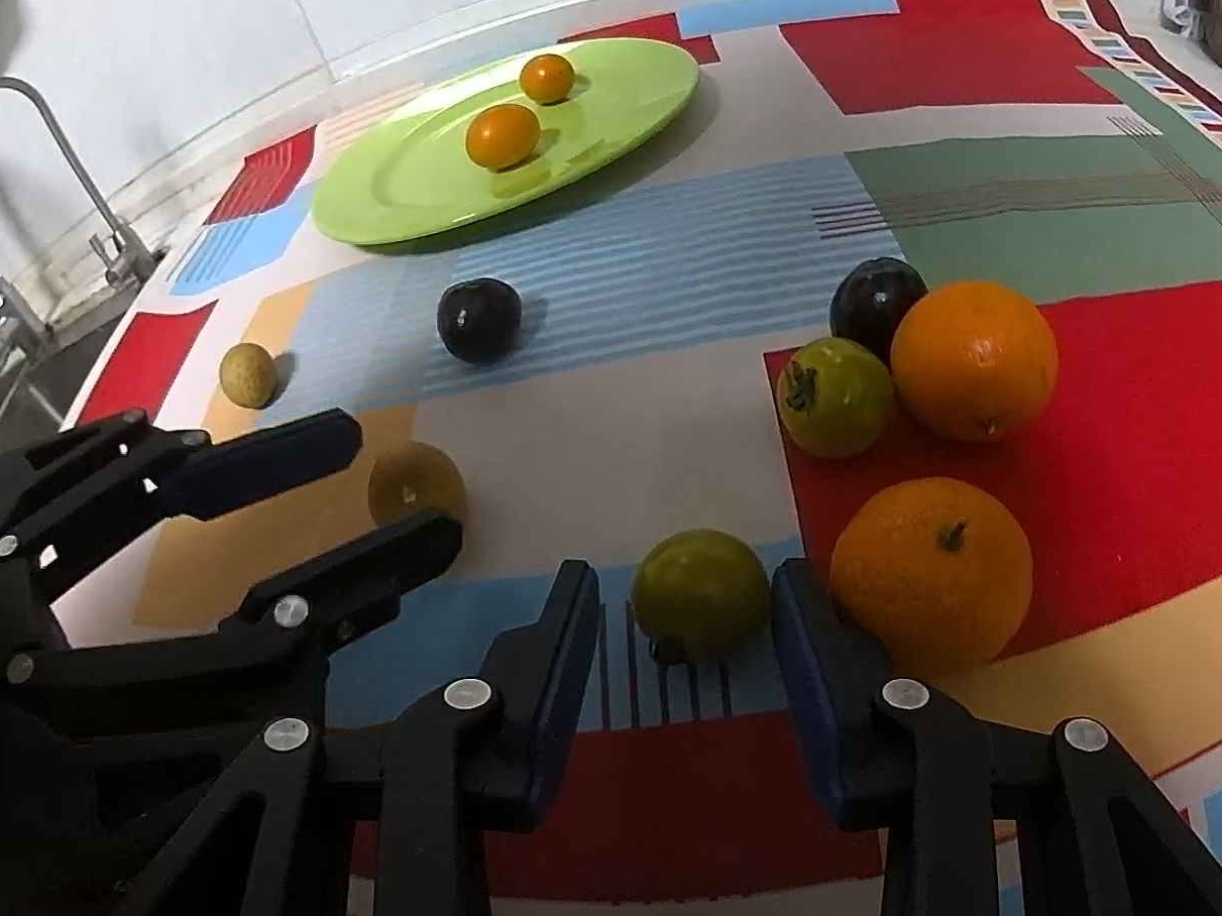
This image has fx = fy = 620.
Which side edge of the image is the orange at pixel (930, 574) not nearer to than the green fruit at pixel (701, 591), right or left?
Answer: left
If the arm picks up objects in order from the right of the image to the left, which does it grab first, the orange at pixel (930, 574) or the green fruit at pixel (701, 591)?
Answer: the orange
